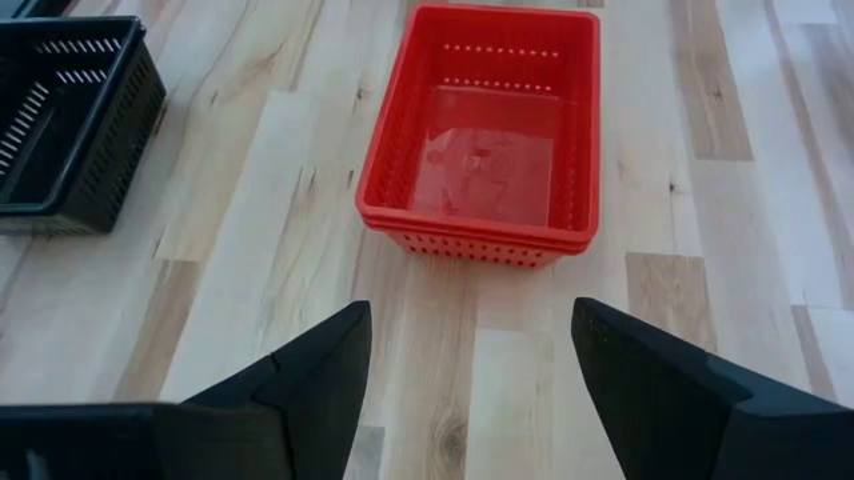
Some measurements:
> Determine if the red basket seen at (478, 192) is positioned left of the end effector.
no
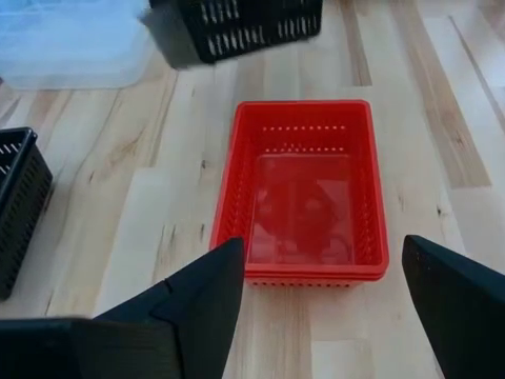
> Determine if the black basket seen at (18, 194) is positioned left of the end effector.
yes
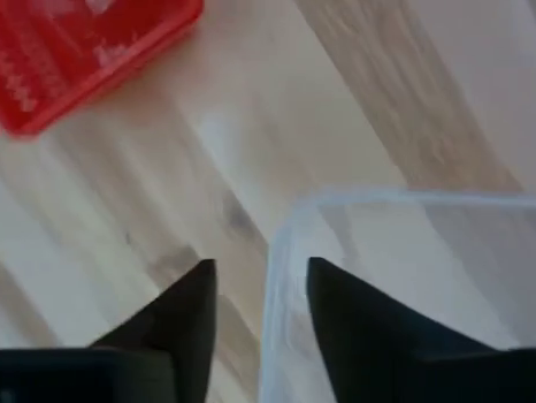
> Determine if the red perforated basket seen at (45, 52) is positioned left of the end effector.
yes
